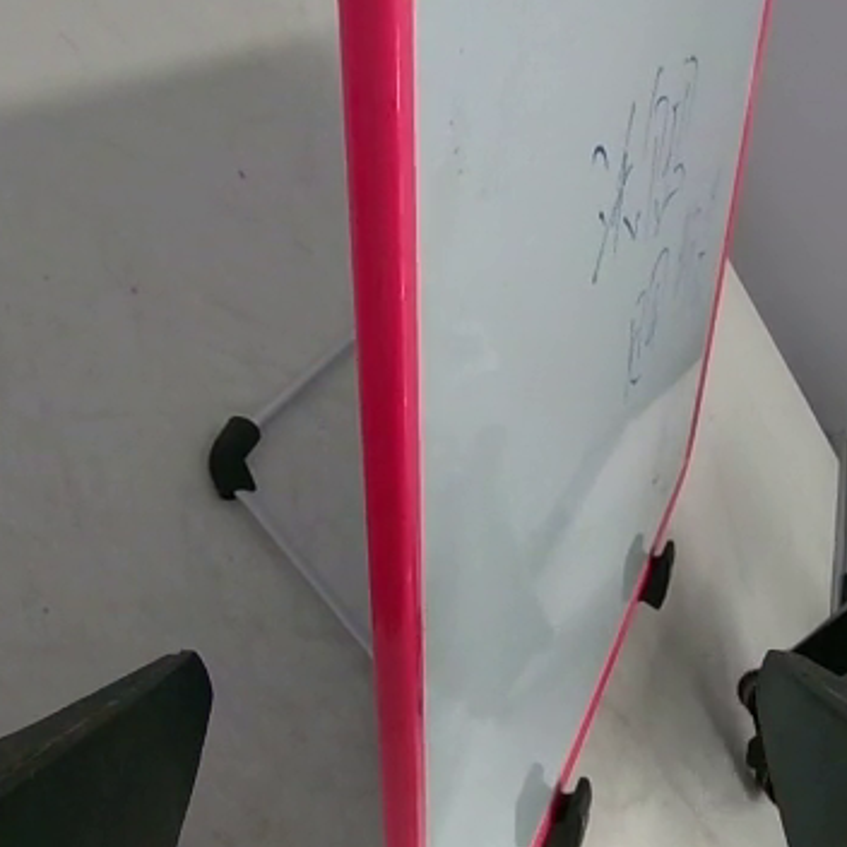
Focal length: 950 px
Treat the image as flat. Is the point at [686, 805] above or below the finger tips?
Below
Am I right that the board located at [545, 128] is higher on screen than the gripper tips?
Yes
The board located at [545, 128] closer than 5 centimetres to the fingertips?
No
